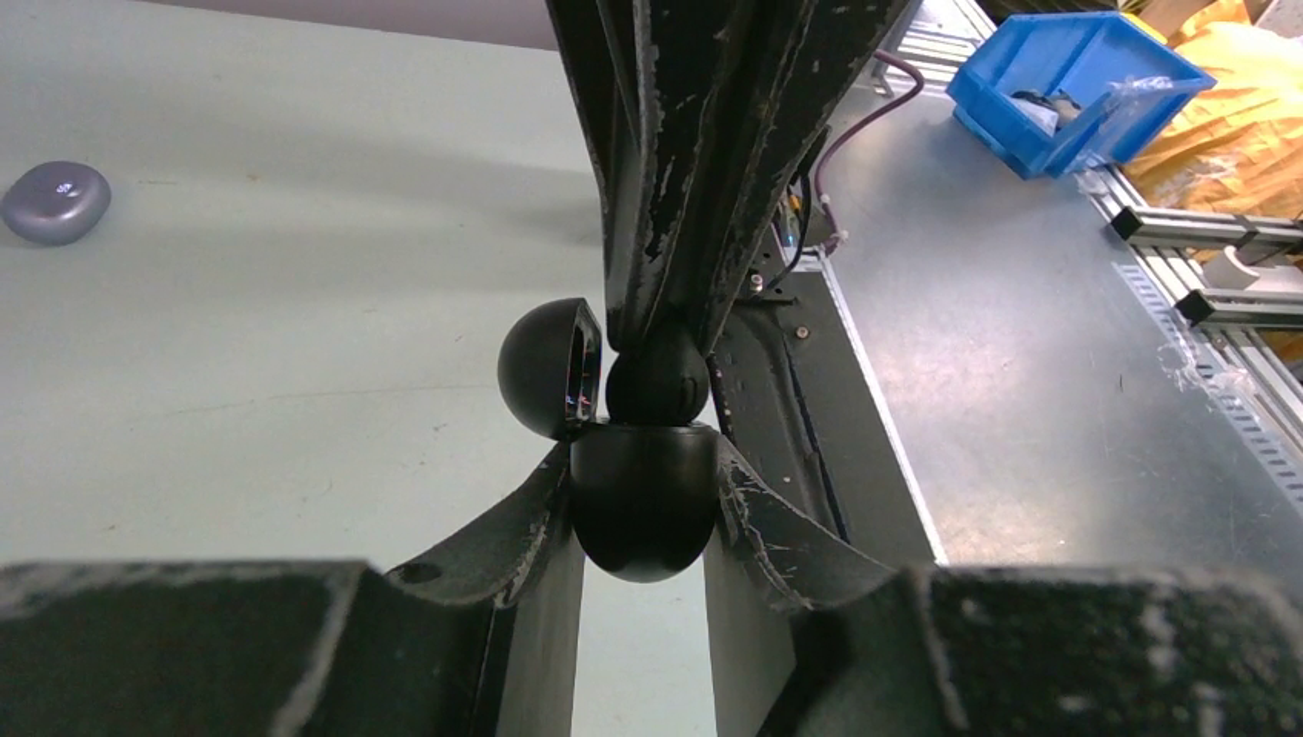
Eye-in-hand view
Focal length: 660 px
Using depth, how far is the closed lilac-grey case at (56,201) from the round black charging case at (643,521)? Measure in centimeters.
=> Somewhere around 51 cm.
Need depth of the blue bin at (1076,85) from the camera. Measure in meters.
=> Depth: 0.83 m.
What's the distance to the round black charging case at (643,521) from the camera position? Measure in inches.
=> It's 4 in away.
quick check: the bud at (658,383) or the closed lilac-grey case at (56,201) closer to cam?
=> Should be the bud.
